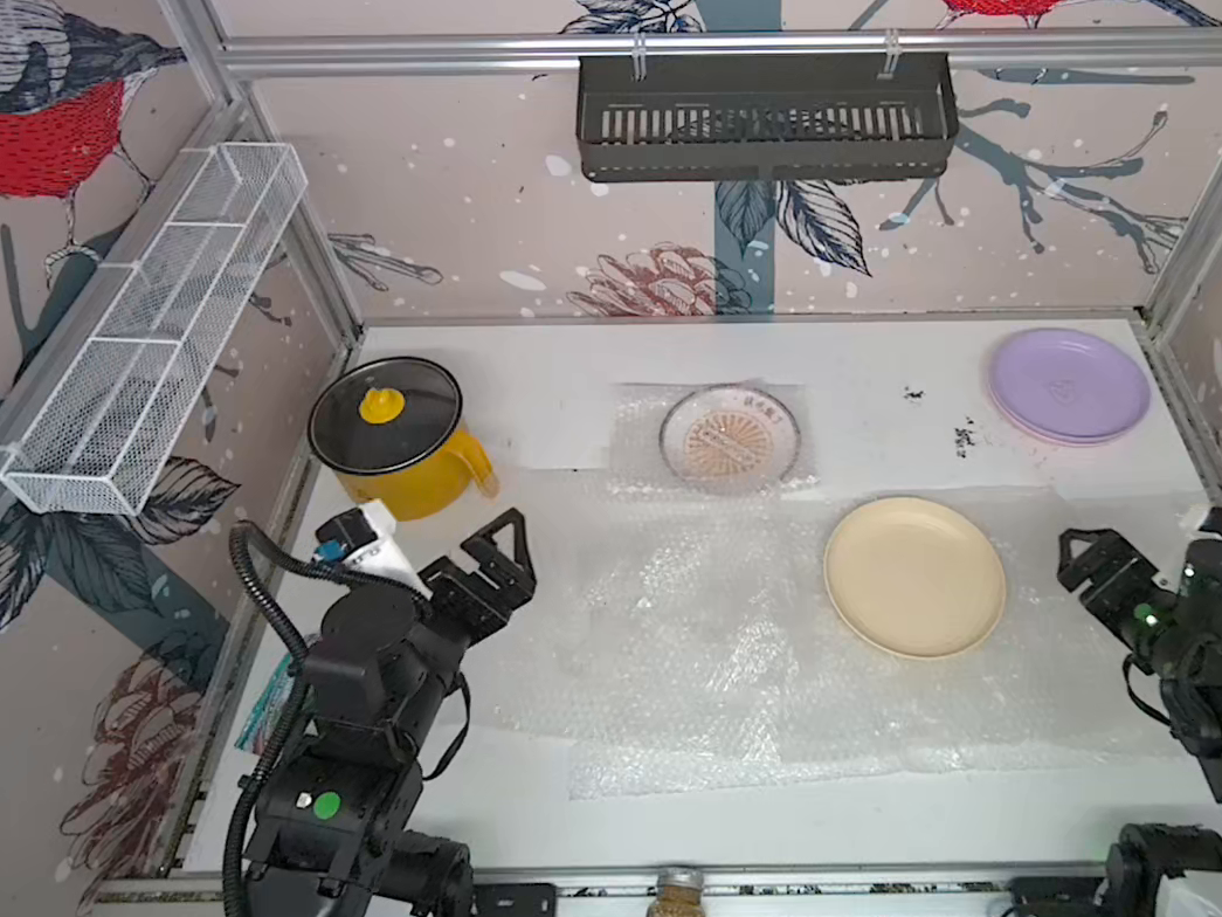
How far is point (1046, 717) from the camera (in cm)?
84.7
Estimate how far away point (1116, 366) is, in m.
1.15
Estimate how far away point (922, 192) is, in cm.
112.9
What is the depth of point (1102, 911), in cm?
73.6
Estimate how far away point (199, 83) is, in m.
0.95
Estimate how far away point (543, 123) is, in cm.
101.9
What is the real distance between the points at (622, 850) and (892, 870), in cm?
25.4
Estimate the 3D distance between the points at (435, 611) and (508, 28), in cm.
65.6
